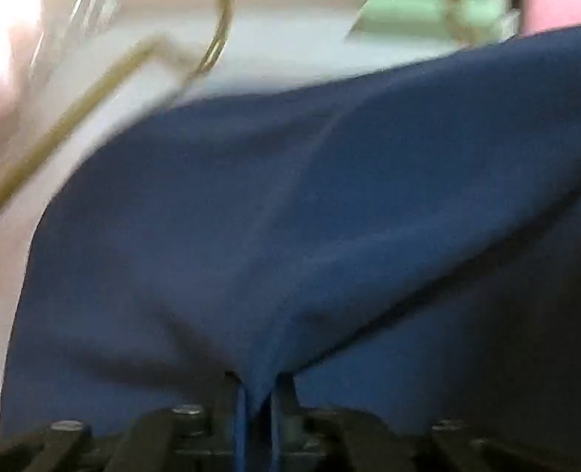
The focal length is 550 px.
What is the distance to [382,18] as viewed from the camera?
2.465 feet

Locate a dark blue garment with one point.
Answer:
(347,223)

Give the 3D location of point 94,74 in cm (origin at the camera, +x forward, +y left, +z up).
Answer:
(85.3, 32.1, 26.9)

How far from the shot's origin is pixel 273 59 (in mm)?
767

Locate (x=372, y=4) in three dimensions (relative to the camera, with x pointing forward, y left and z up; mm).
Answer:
(742, -120, 332)

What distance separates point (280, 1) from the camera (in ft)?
2.60

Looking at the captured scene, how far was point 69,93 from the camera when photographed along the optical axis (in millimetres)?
838

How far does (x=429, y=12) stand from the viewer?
72.7 centimetres

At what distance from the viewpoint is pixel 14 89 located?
786mm

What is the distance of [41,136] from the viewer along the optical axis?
803 mm

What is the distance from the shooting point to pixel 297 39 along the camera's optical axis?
0.79 m
